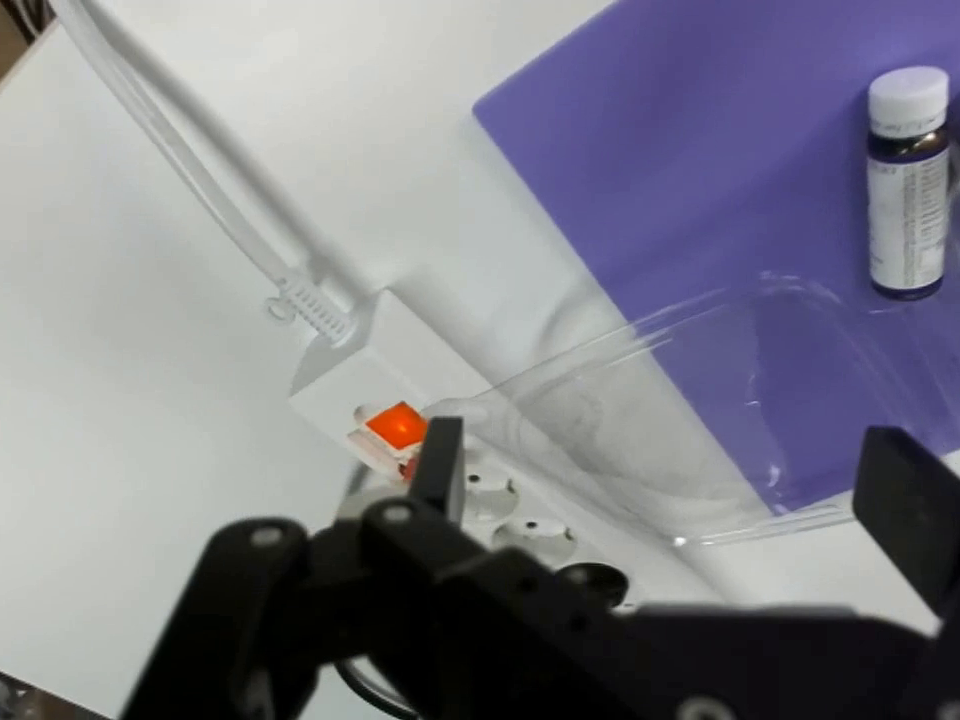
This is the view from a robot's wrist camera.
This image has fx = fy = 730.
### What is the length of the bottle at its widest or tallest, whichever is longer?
From one end to the other, the bottle is roughly 3.4 inches.

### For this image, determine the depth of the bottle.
The bottle sits 9.8 inches from the camera.

